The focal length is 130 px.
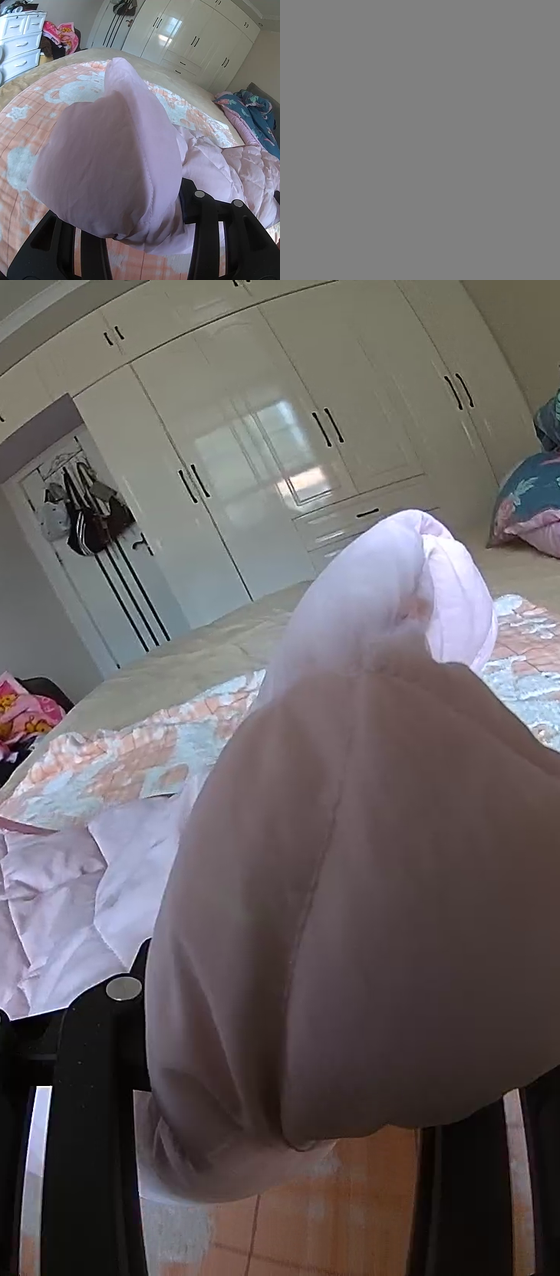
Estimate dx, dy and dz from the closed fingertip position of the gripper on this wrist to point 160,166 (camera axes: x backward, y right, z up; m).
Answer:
(0.053, 0.003, 0.016)

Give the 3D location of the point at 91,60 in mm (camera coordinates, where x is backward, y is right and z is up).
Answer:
(-661, -304, 479)

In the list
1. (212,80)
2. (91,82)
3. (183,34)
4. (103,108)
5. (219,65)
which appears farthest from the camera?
(212,80)

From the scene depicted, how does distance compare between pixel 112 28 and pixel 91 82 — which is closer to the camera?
pixel 91 82

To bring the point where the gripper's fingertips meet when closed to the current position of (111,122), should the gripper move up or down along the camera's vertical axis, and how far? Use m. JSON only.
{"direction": "up", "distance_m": 0.044}

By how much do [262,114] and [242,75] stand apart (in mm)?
1709

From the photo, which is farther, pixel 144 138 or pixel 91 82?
pixel 91 82

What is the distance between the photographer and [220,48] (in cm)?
178.8

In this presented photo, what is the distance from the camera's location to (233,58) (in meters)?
1.853

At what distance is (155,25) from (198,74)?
4.320ft

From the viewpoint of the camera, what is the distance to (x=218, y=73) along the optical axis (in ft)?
7.116

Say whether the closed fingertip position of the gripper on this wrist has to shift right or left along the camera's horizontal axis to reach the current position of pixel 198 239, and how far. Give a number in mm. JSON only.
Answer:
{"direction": "right", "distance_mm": 17}

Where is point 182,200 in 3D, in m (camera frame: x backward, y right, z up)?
(-0.076, 0.027, -0.040)

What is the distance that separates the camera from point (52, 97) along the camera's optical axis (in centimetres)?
30.9

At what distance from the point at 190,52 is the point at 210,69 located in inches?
21.94

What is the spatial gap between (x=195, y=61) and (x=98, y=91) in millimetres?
2477

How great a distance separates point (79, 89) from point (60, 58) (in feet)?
1.264

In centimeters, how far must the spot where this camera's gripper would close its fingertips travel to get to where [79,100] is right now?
32.5

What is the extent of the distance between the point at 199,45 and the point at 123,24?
1681 mm

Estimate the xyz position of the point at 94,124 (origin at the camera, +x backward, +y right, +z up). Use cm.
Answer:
(-8.1, -2.9, 1.0)

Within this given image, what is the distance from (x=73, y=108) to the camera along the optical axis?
0.280 feet

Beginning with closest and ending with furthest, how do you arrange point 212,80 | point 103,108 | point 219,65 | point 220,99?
1. point 103,108
2. point 220,99
3. point 219,65
4. point 212,80

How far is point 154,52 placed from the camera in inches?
82.20

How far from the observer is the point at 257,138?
2.290 feet

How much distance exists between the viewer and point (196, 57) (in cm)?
204.2

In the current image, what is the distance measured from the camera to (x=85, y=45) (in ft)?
7.920
